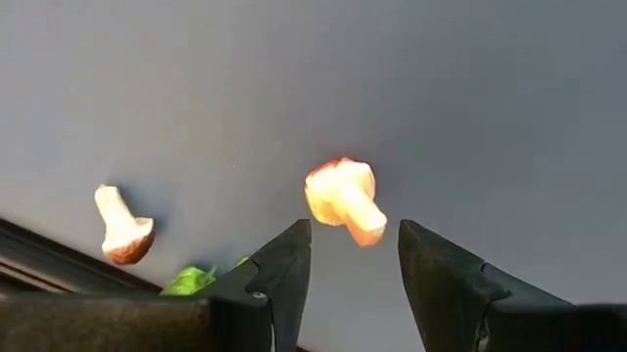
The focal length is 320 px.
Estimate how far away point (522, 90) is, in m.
0.102
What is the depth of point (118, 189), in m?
0.155
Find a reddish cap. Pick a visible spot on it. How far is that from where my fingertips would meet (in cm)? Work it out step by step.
Where the fingertips would meet: pixel (345, 234), depth ≈ 11.0 cm
Reddish cap: pixel (342, 198), depth ≈ 11.5 cm
Ahead = object depth − fingertip depth = 11.5 − 11.0 = 0.5 cm
Right of the fingertips ≈ -0.1 cm
Down from the fingertips ≈ -1.2 cm
Distance = √(ahead² + right² + down²) = √(0.5² + (-0.1)² + (-1.2)²) = 1.3 cm
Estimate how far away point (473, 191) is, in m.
0.126
